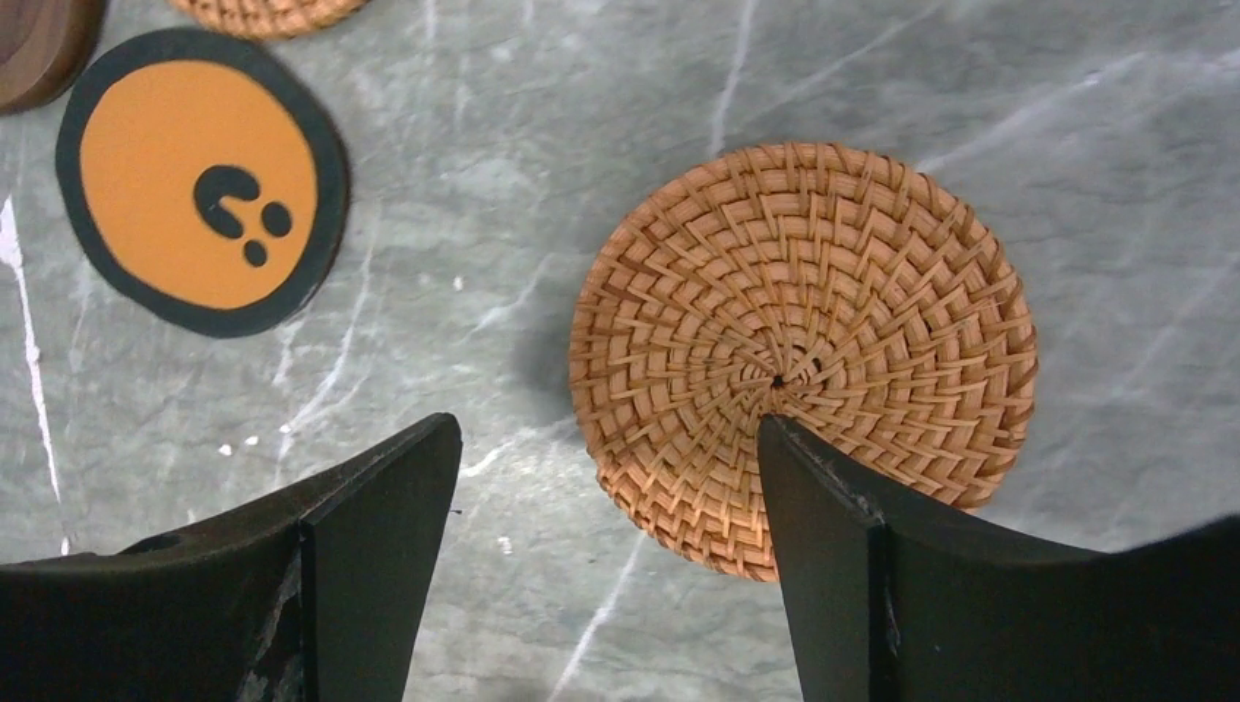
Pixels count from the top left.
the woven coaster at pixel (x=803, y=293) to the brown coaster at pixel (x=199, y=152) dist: 6 inches.
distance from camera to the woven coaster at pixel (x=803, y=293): 6 inches.
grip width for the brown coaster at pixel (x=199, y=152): 3 inches.
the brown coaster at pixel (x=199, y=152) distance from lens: 7 inches.
